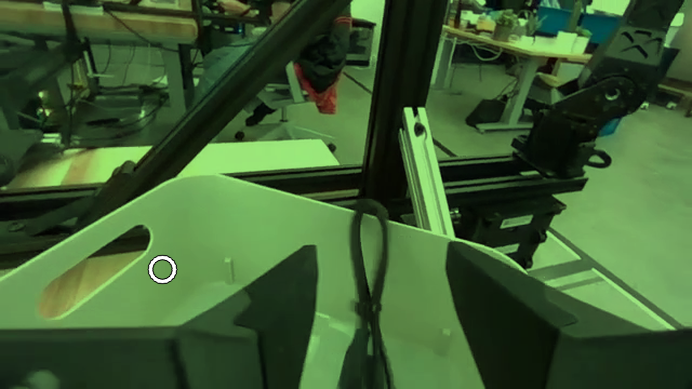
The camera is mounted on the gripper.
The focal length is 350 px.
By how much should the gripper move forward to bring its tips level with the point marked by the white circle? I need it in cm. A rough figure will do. About 7 cm.
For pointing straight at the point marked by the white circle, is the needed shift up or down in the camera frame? Down.
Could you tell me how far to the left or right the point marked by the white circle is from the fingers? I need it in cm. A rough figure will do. 12 cm to the left.
